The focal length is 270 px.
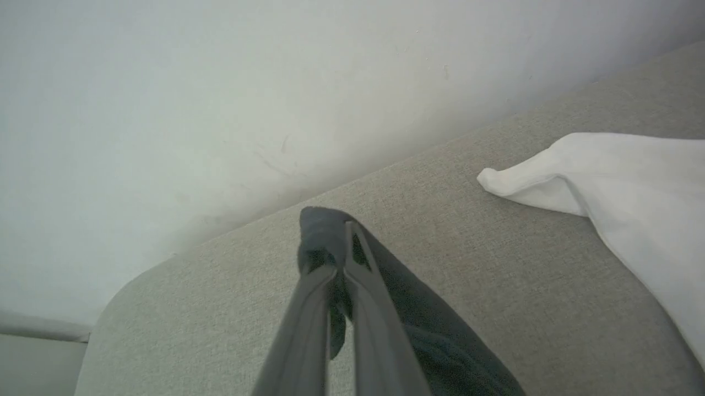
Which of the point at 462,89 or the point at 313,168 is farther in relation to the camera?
the point at 313,168

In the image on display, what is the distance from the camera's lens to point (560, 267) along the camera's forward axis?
17.9 cm

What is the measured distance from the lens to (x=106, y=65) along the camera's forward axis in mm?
252

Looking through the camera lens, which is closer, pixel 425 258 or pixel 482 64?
pixel 425 258

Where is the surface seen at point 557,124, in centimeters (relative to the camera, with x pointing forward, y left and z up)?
(26.4, -20.8, 6.8)

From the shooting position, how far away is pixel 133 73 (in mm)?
264

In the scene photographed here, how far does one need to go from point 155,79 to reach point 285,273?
238 mm

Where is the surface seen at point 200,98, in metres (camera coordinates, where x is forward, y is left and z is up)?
(0.297, 0.164, 0.103)

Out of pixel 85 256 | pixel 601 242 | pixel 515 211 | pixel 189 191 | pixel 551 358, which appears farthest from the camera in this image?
pixel 85 256

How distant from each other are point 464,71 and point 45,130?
491 millimetres

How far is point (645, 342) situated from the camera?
0.456ft

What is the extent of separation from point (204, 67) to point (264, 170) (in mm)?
161

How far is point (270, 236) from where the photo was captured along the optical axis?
0.985ft

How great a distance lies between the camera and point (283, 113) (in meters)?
0.330

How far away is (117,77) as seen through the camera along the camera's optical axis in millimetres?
264

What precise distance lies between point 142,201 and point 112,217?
0.072 m

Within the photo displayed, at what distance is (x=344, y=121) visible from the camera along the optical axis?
353 mm

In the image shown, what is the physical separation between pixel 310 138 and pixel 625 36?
0.421 m

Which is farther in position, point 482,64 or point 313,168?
point 313,168

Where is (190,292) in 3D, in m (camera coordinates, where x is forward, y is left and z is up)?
(0.286, 0.168, -0.107)

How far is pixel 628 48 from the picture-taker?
330 mm

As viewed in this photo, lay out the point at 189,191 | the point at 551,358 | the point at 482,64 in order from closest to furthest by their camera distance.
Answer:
the point at 551,358
the point at 482,64
the point at 189,191

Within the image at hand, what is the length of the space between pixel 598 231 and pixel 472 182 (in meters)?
0.098
